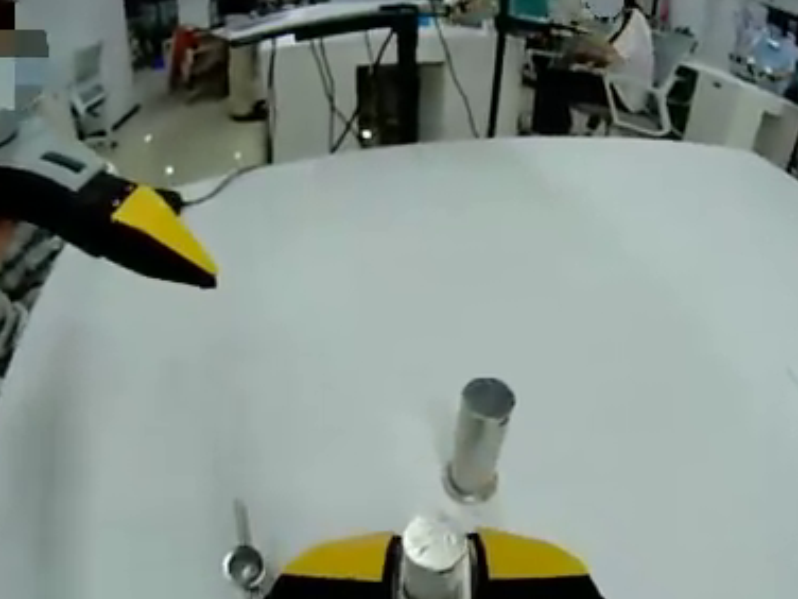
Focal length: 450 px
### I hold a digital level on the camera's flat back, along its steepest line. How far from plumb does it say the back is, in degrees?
39 deg

